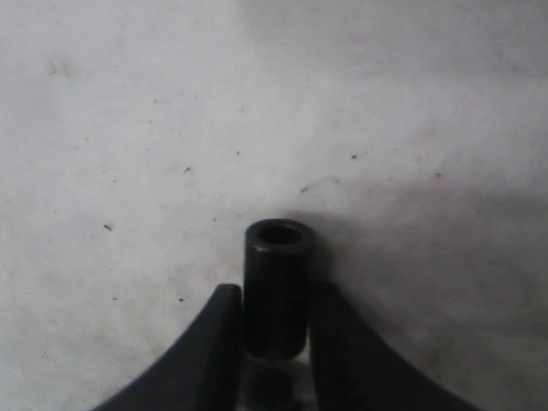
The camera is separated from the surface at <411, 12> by 0.098 m.
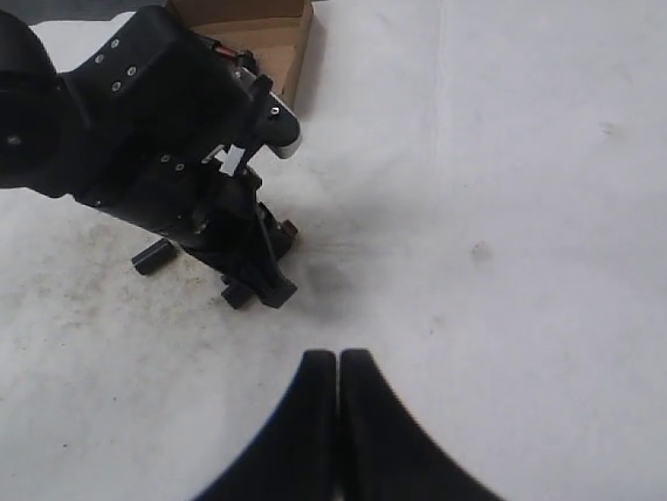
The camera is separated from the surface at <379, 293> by 0.448 m.
